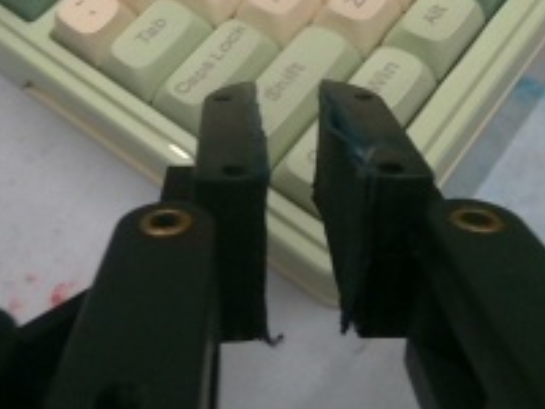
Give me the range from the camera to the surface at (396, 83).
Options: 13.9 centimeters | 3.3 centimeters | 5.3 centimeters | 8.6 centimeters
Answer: 13.9 centimeters
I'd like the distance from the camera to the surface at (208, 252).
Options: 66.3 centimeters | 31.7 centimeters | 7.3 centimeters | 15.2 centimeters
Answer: 7.3 centimeters
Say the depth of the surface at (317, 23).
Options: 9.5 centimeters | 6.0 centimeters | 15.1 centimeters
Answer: 15.1 centimeters
